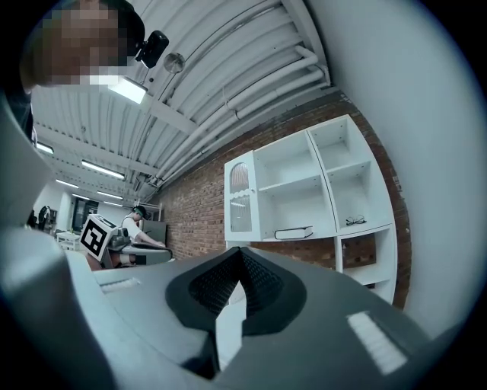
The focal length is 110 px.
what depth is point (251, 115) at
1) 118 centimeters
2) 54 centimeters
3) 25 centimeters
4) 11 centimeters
1)

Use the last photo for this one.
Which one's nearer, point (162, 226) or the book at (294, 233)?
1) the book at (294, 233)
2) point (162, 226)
1)

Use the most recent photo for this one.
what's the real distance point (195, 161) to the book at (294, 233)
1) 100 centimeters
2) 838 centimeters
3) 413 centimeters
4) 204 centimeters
4)

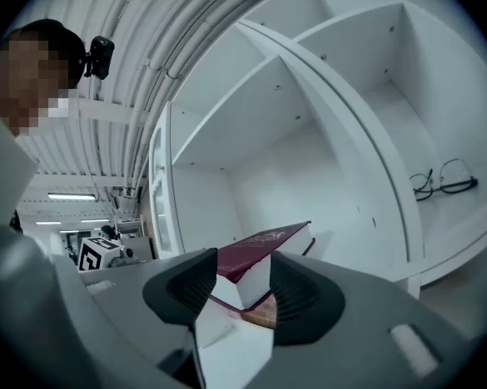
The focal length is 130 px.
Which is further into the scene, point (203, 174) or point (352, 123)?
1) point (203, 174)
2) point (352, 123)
1)

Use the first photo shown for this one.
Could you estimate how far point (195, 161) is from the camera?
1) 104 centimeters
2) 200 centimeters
2)

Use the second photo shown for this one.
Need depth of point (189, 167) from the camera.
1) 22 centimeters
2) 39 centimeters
2)

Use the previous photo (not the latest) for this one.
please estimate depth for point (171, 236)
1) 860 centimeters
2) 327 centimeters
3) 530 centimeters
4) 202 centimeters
4)

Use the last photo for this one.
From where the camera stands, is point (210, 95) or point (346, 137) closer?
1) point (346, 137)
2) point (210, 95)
1)

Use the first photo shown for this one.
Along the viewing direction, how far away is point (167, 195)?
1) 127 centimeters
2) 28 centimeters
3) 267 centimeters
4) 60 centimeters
3)

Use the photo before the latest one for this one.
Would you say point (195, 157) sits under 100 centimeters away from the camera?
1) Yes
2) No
2)

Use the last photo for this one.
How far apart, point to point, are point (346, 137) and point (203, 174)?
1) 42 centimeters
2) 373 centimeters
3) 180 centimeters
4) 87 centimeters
1)

